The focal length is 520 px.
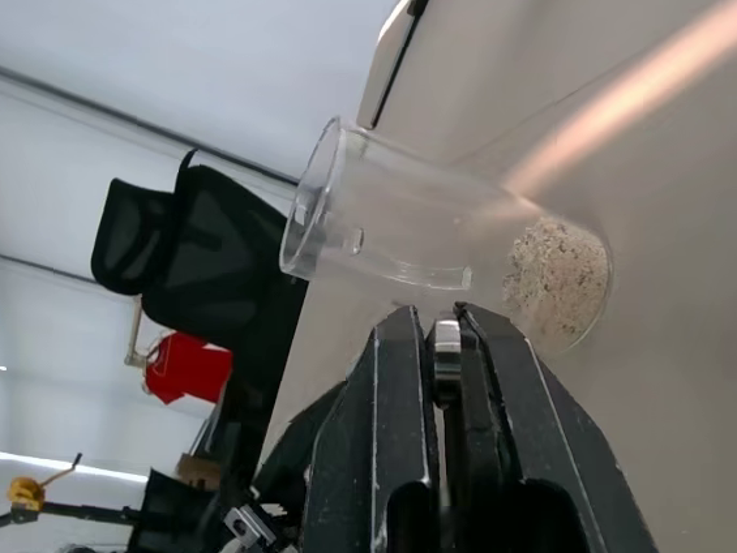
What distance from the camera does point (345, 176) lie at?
0.569 ft

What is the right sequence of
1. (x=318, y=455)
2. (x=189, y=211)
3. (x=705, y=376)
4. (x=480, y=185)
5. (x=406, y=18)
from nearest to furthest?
(x=318, y=455) → (x=705, y=376) → (x=480, y=185) → (x=406, y=18) → (x=189, y=211)

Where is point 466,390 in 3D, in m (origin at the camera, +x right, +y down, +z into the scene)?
(0.013, 0.015, 0.069)

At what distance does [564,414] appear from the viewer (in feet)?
0.21

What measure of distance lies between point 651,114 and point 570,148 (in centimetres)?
4.9

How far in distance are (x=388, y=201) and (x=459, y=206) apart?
1.20 inches

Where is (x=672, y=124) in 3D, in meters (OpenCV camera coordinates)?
(0.122, -0.061, 0.203)

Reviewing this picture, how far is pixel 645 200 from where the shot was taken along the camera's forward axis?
0.20 meters

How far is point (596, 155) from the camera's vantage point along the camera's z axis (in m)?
0.24

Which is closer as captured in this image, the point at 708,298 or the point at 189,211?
the point at 708,298

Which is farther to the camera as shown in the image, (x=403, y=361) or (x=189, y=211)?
(x=189, y=211)

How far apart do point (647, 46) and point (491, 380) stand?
227 mm

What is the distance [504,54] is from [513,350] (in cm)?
34.7

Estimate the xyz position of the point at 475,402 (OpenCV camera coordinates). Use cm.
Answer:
(1.4, 1.7, 6.7)

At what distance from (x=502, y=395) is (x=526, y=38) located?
33.8cm

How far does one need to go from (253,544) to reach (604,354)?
0.16 m

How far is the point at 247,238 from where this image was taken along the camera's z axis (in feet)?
3.99

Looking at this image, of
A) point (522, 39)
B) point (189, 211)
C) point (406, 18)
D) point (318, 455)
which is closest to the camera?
point (318, 455)

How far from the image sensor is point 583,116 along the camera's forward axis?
259 millimetres

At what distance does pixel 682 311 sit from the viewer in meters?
0.17

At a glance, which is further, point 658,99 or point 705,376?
point 658,99

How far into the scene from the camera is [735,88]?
181 mm

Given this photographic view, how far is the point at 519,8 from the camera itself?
0.36m
